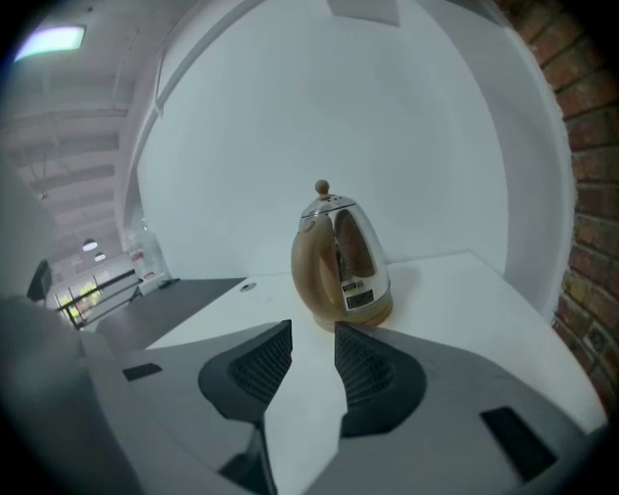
Input: How far apart, point to point, are the spot at pixel <180, 201> and the spot at pixel <450, 217>?
A. 93.3 inches B. 46.4 inches
Output: B. 46.4 inches
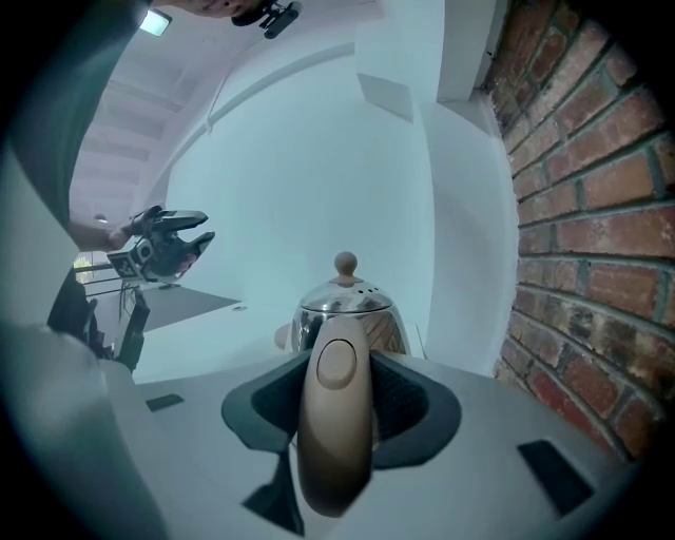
Input: How far apart, point to point, are the spot at pixel <461, 186> and the spot at pixel <239, 139>?
A. 122.2 inches B. 72.9 inches C. 43.5 inches
Output: C. 43.5 inches
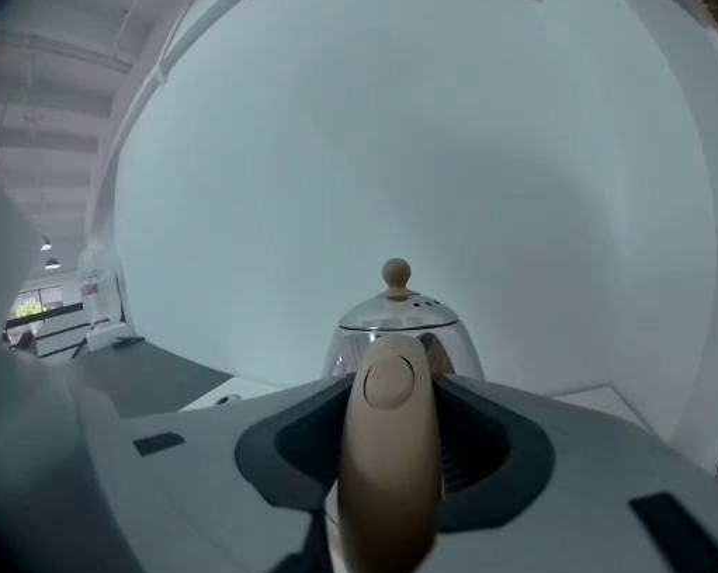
Input: How far apart, point to point, are the spot at pixel <460, 306> and the spot at pixel <295, 253>?
A. 10.6 inches B. 6.0 inches C. 18.6 inches D. 32.6 inches
Output: A. 10.6 inches
